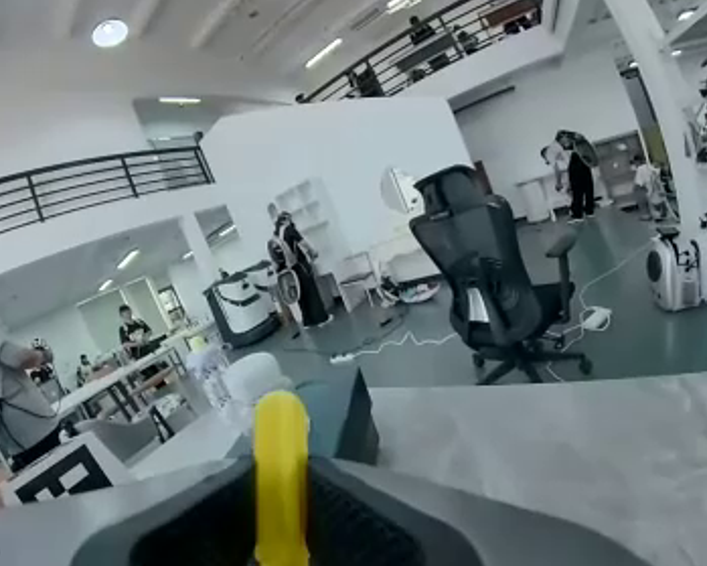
Point (90, 349) or point (491, 295): which one is nearer the camera?
Point (491, 295).
In this picture, how far from the camera is point (94, 104) (m)?
3.45m.
What's the depth to point (296, 307) (m)?
4.07m.
